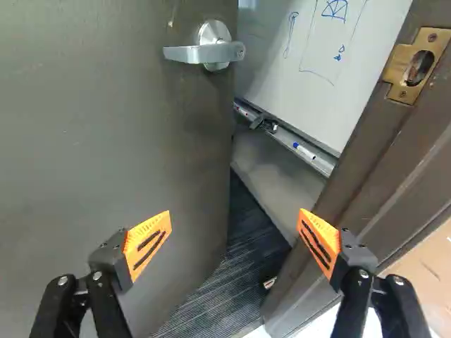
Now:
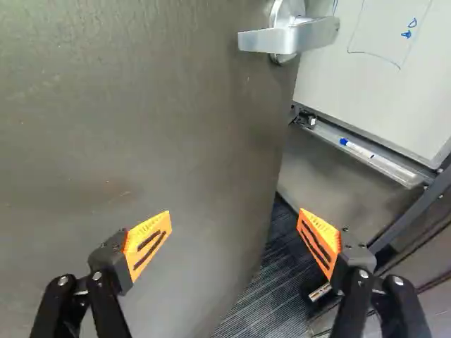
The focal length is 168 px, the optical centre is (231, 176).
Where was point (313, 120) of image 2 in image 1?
[275, 126]
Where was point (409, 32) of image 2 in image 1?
[339, 55]
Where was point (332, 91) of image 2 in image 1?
[289, 102]
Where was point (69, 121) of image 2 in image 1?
[39, 91]
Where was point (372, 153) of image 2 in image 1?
[314, 155]
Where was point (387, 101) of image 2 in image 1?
[325, 112]
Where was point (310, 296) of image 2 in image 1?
[264, 284]
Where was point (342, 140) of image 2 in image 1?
[294, 144]
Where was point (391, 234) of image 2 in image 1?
hidden
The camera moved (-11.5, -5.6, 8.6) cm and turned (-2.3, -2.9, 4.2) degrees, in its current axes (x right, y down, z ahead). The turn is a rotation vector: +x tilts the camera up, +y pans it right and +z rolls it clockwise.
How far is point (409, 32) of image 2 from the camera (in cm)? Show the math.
Same point in image 1: (339, 55)
Lens distortion: too large to triangulate
Estimated depth ≈ 39.0 cm
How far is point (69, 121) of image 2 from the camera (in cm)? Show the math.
Same point in image 1: (39, 91)
Lens distortion: too large to triangulate
Estimated depth ≈ 11.7 cm
